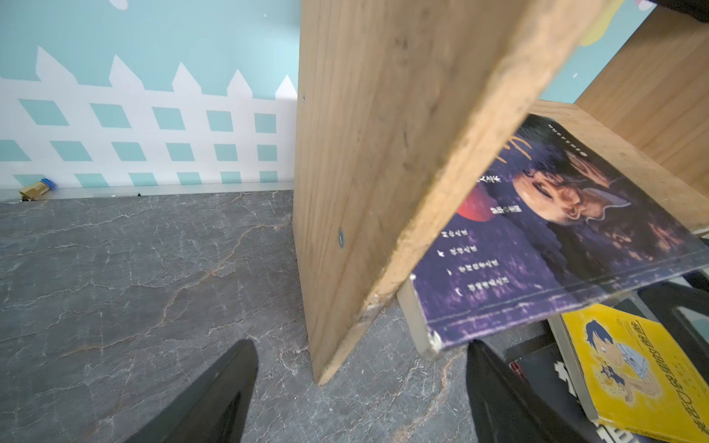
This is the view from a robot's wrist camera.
1. From where this photo was taken, how far away is the yellow book? (Unit: centimeters) Round it. Answer in a sentence.
In camera coordinates, the yellow book has a depth of 31 cm.
2. Left or right of the gripper: the yellow book? Answer in a sentence.
With respect to the fingers, the yellow book is located on the right.
3. In the gripper frame, how far must I translate up or down so I'm aligned with the yellow book? (Unit: centimeters) Round it. Answer in a sentence.
In the gripper's frame, the yellow book sits relative to its pointing line, up or down, at 24 cm down.
